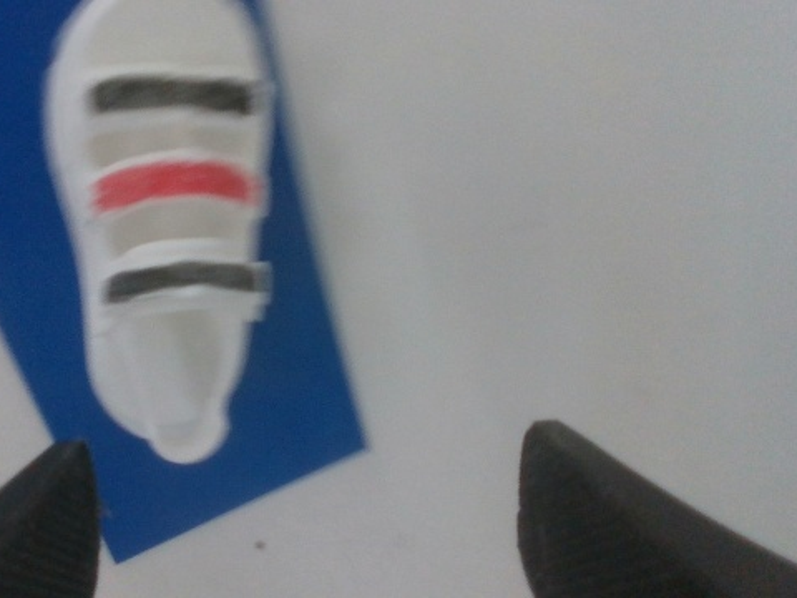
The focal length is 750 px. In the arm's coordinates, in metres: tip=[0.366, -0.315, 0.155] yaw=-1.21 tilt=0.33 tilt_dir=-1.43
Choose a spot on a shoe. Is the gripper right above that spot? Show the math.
Shoe: at (171, 210)
Where the gripper would land: (194, 276)
Gap right in the picture ≈ -0.003 m
Gap up in the picture ≈ 0.017 m
Picture right, in the arm's axes = (cos(yaw), sin(yaw)) = (cos(-1.21), sin(-1.21)) = (0.353, -0.936)
Picture up, in the arm's axes = (-sin(yaw), cos(yaw)) = (0.936, 0.353)
Move = gap right * picture right + gap up * picture up = -0.003 * (0.353, -0.936) + 0.017 * (0.936, 0.353) = (0.015, 0.009) m
Target = tip + move = (0.366, -0.315) + (0.015, 0.009) = (0.381, -0.306) m
Length of the move = sqrt(0.015^2 + 0.009^2) = 0.017 m
Lined up (within 0.02 m)? 0.017 < 0.02, so yes
